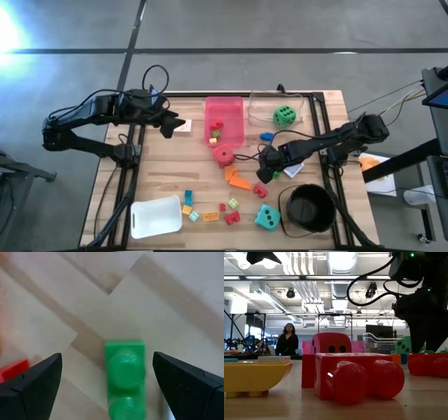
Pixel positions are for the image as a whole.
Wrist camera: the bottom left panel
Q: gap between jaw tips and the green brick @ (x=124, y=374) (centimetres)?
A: 1.3 centimetres
